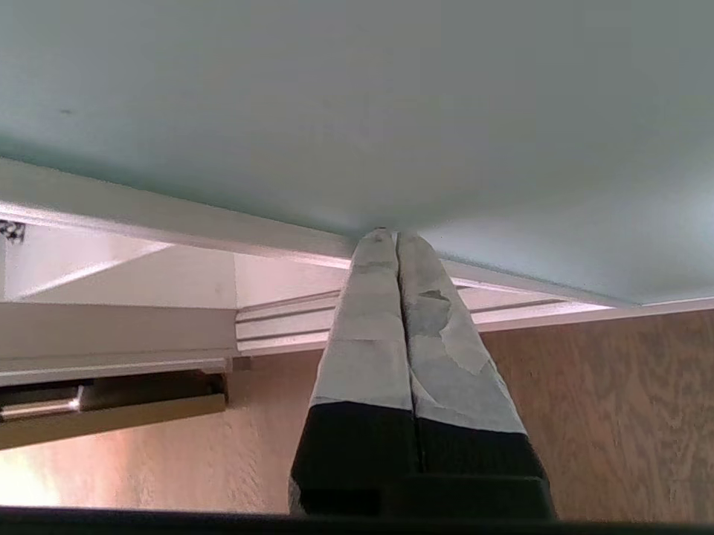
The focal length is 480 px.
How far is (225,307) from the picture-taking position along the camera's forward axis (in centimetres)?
104.1

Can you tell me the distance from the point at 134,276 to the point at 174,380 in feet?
1.124

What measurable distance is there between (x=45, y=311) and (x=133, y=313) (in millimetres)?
151

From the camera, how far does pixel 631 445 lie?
66.7cm

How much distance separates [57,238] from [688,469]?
865 mm

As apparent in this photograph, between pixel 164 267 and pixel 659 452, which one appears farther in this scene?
pixel 164 267

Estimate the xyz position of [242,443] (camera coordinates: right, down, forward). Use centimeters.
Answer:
(-26.6, 40.7, 109.3)

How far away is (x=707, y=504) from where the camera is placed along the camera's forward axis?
0.619 metres

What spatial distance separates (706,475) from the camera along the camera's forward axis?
626 millimetres

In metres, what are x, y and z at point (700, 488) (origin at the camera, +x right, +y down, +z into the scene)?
(0.448, 0.289, 0.625)

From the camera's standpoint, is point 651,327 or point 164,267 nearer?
point 651,327

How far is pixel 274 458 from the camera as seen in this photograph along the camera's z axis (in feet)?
3.394

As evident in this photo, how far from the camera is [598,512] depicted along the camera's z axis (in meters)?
0.661

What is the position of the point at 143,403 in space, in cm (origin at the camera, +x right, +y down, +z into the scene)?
(-47.3, 30.0, 104.2)

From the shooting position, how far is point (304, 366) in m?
1.008

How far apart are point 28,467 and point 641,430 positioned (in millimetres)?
1959

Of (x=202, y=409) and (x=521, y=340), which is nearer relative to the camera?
(x=521, y=340)

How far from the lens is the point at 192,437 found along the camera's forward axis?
119.0 centimetres

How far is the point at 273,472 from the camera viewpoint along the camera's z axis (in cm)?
103.4

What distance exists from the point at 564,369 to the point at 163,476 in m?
1.046

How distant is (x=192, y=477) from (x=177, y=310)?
19.50 inches
